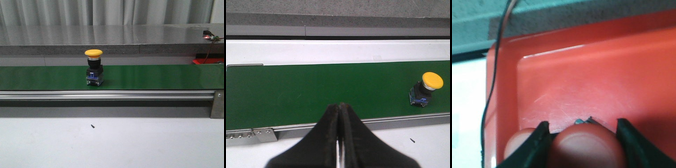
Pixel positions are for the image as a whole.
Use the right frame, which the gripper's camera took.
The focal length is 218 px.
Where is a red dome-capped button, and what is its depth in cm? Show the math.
Pixel: (586, 156)
Endpoints: (548, 156), (624, 156)
Size in pixels = 624 - 548 = 76 px
Actual size ≈ 3.1 cm
Depth = focal length * actual size / size in pixels = 218 * 3.1 / 76 = 8.9 cm
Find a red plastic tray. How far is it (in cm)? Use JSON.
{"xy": [672, 78], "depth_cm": 23.8}
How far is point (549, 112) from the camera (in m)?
0.250
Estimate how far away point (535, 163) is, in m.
0.079
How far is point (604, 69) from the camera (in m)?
0.254
